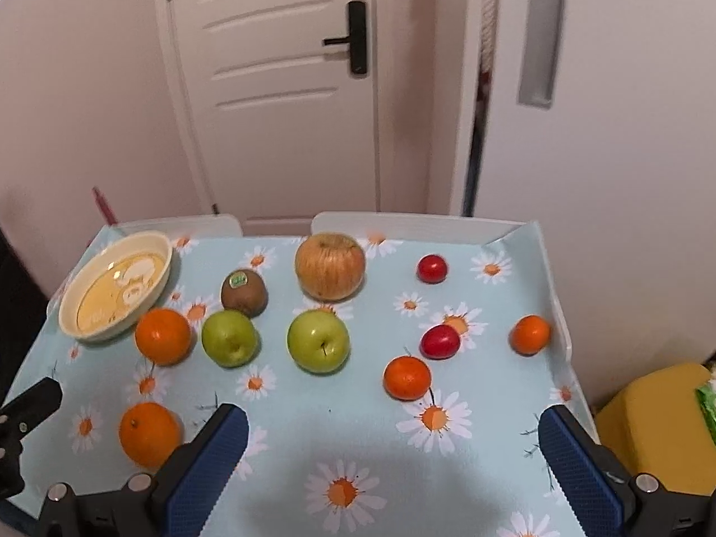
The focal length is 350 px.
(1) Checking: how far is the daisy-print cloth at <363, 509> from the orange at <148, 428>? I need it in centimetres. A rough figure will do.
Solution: Just about 18cm.
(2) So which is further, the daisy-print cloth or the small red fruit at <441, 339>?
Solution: Probably the small red fruit.
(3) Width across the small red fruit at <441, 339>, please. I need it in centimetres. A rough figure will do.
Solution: I'd put it at 3cm.
